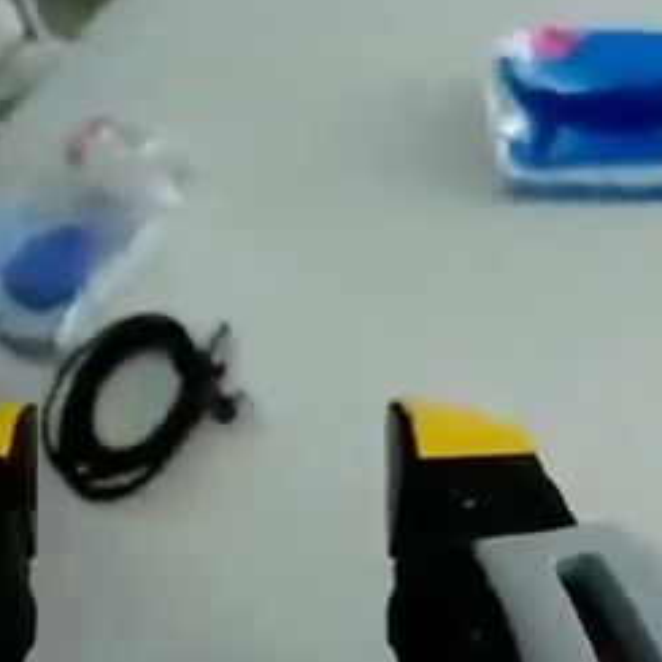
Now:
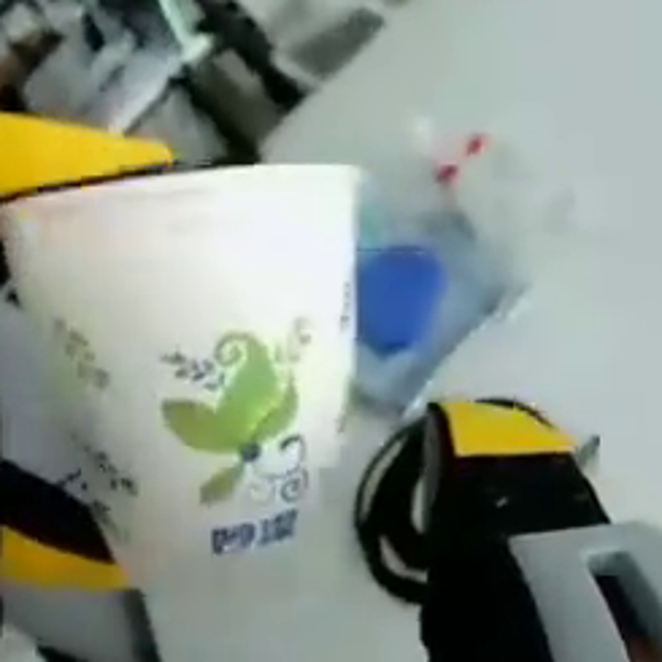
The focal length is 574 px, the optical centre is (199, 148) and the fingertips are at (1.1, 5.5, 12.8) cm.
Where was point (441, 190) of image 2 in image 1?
[77, 174]
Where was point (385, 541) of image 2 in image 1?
[80, 464]
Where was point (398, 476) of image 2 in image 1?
[77, 404]
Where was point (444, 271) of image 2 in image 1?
[93, 236]
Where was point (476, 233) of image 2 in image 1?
[113, 199]
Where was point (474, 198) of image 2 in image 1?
[102, 168]
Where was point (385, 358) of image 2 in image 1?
[42, 312]
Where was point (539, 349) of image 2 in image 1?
[173, 274]
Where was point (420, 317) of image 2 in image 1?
[73, 275]
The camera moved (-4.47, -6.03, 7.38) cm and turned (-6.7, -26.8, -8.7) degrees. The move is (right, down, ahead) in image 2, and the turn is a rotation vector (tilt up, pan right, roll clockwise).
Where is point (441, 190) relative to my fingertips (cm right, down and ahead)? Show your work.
Same point in image 1: (77, 174)
Lens distortion: too large to triangulate
Depth ≈ 35.2 cm
Right of the camera ≈ 15.9 cm
Down from the camera ≈ 2.7 cm
Offset = (right, down, depth) − fingertips = (15.9, 2.7, 35.2) − (1.1, 5.5, 12.8) = (14.8, -2.8, 22.4) cm
Between the fingers? no
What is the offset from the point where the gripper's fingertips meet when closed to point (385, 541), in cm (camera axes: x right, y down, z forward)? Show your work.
Same point in image 1: (80, 464)
Lens distortion: too large to triangulate
Depth ≈ 21.9 cm
Right of the camera ≈ 9.0 cm
Down from the camera ≈ 19.0 cm
Offset = (right, down, depth) − fingertips = (9.0, 19.0, 21.9) − (1.1, 5.5, 12.8) = (7.9, 13.5, 9.1) cm
Between the fingers? no
